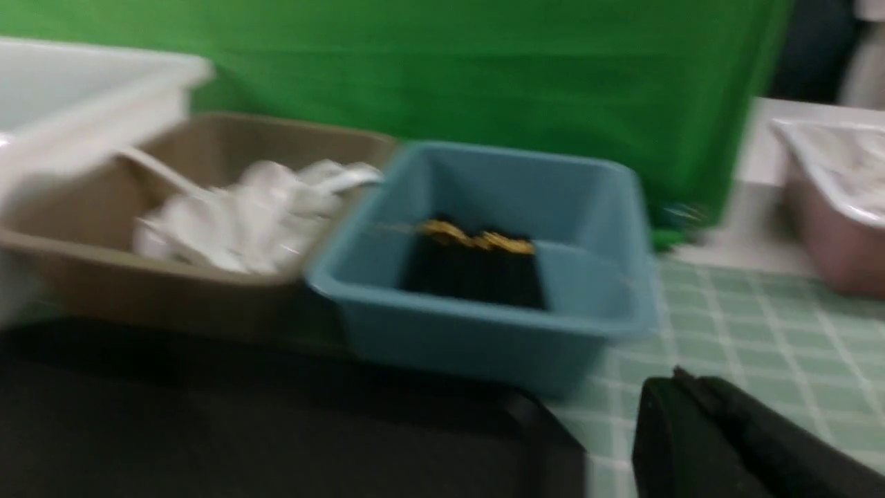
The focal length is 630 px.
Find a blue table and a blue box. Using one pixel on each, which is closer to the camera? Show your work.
Blue table: at (760, 332), depth ≈ 53.0 cm
Blue box: at (485, 346), depth ≈ 40.9 cm
Depths: 40.9 < 53.0
Answer: blue box
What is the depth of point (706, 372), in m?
0.481
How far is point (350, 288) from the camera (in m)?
0.395
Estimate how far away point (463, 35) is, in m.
0.605
